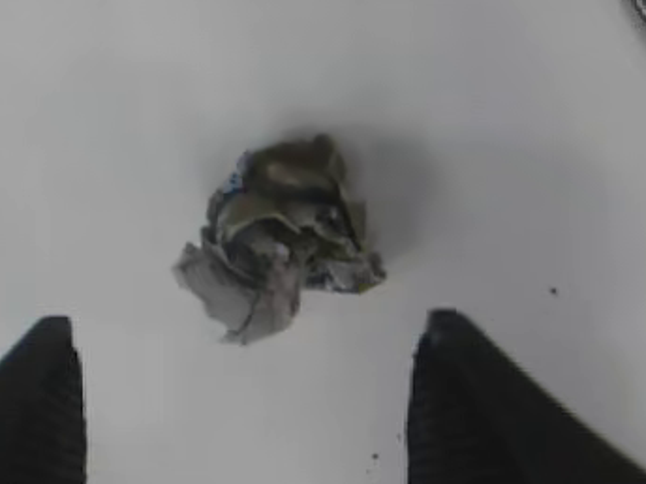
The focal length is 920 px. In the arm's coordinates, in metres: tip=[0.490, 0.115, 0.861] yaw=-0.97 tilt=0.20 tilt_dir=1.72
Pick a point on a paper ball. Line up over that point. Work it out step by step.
Paper ball: at (282, 239)
Going straight down, the gripper lands at: (280, 207)
Offset right in the image: about 0.000 m
Offset up in the image: about -0.005 m
Image right, in the arm's axes = (cos(yaw), sin(yaw)) = (cos(-0.97), sin(-0.97)) = (0.565, -0.825)
Image up, in the arm's axes = (-sin(yaw), cos(yaw)) = (0.825, 0.565)
Move = offset right * image right + offset up * image up = 0.000 * (0.565, -0.825) + (-0.005) * (0.825, 0.565) = (-0.004, -0.003) m
Target = tip + move = (0.490, 0.115) + (-0.004, -0.003) = (0.486, 0.112) m
Length of the move = sqrt((-0.004)^2 + (-0.003)^2) = 0.005 m
Lined up already (within 0.02 m)? 0.005 < 0.02, so yes
